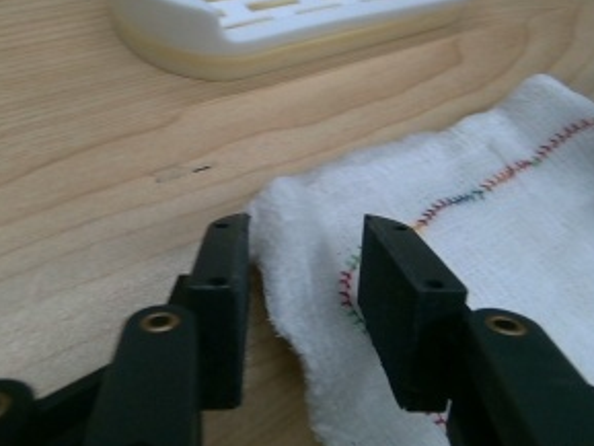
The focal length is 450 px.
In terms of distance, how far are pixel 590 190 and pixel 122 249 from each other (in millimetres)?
141

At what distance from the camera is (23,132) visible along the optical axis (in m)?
0.120

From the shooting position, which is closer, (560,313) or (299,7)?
(560,313)

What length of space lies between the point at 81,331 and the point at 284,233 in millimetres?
51

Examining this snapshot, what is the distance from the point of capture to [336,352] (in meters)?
0.087

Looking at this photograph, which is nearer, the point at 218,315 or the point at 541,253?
the point at 218,315

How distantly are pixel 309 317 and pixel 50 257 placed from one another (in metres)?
0.064

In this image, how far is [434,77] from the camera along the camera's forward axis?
18.4 cm

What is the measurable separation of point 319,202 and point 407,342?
45mm

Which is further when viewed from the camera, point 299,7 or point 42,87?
point 299,7

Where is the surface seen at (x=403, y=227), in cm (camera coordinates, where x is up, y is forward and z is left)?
(-0.1, 9.2, -2.1)

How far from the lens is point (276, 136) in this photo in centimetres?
14.4

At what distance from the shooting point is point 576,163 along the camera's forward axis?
0.151 metres

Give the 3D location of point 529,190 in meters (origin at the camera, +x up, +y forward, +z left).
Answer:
(0.010, 0.139, -0.069)

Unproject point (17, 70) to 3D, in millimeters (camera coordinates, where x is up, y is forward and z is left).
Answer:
(47, 132, 87)

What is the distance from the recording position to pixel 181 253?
113 mm

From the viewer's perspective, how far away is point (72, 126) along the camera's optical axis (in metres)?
0.126

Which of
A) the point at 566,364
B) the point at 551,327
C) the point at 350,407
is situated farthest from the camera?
the point at 551,327

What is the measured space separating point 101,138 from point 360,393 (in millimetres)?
98

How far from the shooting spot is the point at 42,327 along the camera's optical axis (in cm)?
9.5

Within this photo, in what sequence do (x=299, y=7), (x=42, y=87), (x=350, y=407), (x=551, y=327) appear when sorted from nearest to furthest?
1. (x=350, y=407)
2. (x=551, y=327)
3. (x=42, y=87)
4. (x=299, y=7)

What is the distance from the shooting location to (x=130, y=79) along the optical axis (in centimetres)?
14.2

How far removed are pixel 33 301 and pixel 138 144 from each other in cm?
5.3
